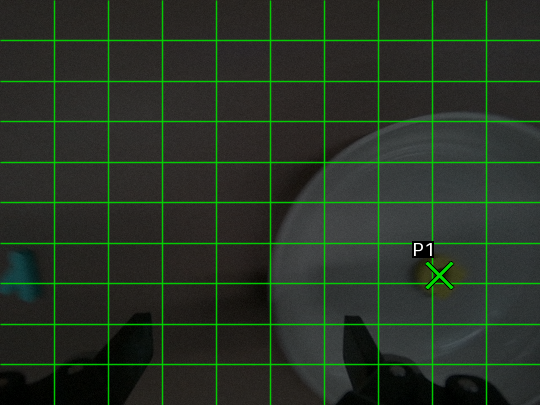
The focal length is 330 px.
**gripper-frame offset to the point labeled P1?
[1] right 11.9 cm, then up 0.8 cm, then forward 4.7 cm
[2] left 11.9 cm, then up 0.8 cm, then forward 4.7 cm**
1

